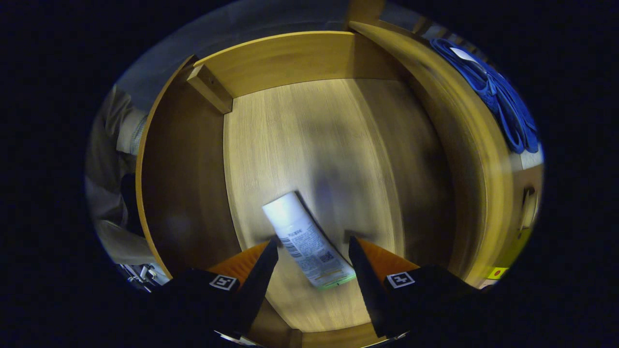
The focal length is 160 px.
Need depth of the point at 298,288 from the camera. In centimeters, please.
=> 15.7 cm
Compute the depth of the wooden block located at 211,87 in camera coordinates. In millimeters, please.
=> 127 mm
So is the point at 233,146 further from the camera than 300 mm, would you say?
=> no
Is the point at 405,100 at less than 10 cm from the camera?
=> no
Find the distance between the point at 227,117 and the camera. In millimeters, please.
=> 189 mm
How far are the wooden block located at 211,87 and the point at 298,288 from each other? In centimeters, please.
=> 31.1 cm
